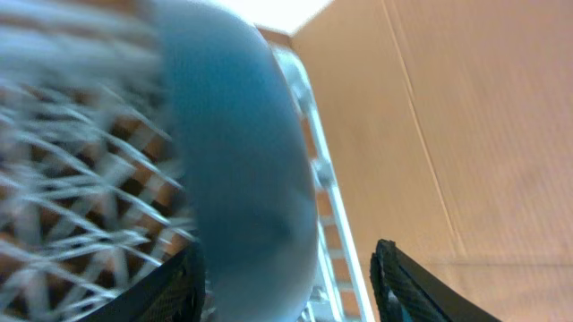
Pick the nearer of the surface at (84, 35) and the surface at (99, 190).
the surface at (84, 35)

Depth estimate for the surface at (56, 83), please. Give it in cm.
24.2 centimetres

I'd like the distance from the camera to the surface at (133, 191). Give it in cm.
27.1 centimetres

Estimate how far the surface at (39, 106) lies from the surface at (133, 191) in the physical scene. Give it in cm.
10.1 centimetres

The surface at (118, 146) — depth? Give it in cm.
27.2 centimetres

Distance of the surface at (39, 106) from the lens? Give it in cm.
23.6 centimetres

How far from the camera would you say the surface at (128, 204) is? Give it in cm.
26.5 centimetres

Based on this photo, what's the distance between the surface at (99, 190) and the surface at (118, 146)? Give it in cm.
4.6 centimetres

